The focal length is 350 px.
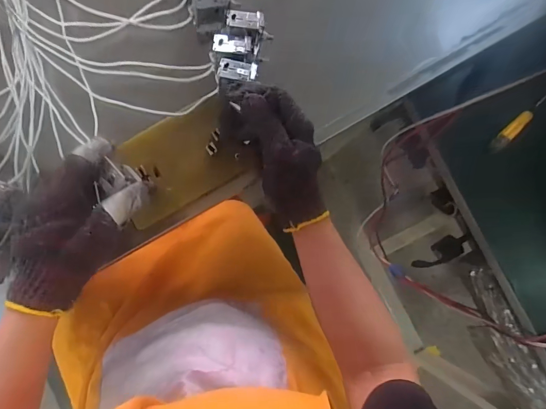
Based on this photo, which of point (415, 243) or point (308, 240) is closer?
point (308, 240)

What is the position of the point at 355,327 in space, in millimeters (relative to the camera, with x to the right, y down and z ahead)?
(80, 123, 349)

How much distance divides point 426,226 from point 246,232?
31.82 inches

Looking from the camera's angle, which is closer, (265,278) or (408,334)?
(265,278)

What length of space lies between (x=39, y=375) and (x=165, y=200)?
210 millimetres

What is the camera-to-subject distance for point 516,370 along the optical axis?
24.88 inches

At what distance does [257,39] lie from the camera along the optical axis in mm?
387

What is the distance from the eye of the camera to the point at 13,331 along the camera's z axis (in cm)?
27.2

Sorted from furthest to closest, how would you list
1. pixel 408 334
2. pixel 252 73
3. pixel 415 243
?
pixel 415 243
pixel 408 334
pixel 252 73

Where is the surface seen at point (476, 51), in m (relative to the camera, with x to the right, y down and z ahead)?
(0.247, -0.187, 0.465)

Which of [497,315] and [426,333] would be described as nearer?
[497,315]

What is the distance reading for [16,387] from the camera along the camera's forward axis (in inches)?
10.60

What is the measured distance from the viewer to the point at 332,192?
1.149 meters

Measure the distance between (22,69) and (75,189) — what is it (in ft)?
0.687

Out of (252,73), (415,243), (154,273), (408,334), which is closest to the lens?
(252,73)

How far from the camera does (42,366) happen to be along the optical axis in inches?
11.36

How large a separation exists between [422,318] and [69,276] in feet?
4.416

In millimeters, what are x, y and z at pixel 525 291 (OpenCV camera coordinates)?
(409, 145, 607)

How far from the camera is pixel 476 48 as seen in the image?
1.525ft

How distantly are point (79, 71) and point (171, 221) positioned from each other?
20.8 cm

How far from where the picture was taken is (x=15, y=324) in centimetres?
27.3

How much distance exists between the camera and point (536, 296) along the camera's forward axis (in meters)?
0.578

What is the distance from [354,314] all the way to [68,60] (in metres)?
0.424
